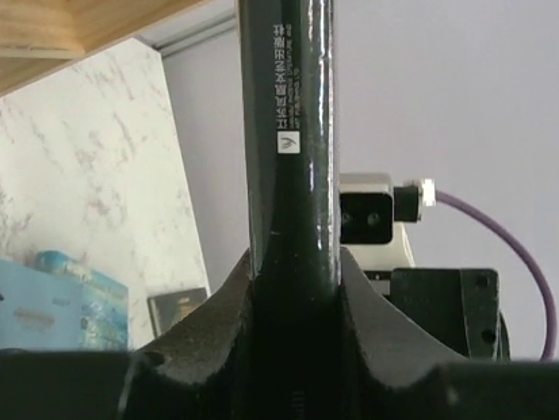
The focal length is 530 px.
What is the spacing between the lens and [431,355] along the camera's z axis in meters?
0.08

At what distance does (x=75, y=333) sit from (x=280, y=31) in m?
0.52

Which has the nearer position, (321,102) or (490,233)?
(321,102)

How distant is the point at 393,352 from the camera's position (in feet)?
0.26

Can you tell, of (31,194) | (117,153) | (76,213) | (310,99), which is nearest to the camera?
(310,99)

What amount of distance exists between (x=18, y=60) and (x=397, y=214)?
354 millimetres

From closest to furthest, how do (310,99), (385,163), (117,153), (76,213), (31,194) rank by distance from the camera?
(310,99), (31,194), (76,213), (117,153), (385,163)

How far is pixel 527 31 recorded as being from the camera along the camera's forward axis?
2.719ft

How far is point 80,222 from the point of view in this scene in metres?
0.70

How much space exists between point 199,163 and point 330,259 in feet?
3.08

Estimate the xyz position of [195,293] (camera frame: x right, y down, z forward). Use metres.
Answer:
(-0.137, 0.136, 0.882)

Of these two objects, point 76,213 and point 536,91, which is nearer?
point 76,213

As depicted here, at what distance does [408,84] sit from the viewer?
2.940ft

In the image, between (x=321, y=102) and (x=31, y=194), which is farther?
(x=31, y=194)

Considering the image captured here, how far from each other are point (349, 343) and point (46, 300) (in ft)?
1.65

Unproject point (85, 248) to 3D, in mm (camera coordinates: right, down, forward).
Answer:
(-250, 49, 697)

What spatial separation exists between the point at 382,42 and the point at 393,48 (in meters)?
0.02

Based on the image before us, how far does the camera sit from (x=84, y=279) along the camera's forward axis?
24.69 inches

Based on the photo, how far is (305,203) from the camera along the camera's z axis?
0.10m

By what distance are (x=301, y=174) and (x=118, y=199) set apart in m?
0.73

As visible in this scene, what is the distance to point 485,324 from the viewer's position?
28.3 centimetres

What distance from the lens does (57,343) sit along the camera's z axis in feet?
1.70

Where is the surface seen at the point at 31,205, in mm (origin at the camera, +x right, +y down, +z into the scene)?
(-290, -6, 633)
